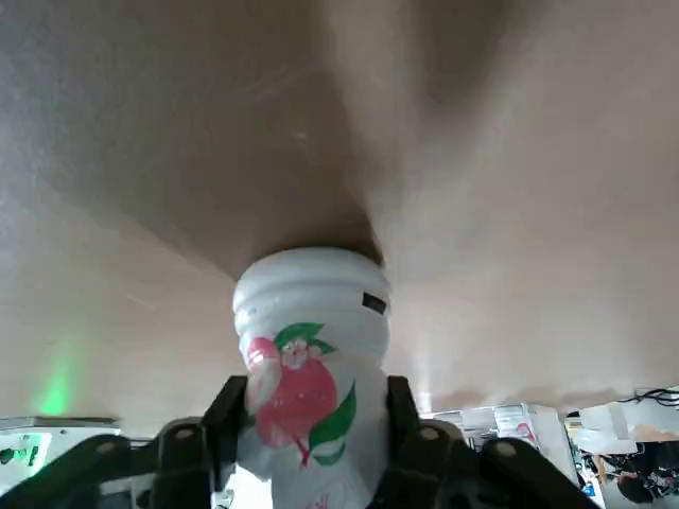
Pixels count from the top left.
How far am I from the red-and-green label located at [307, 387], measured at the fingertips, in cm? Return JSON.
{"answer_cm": 3.6}
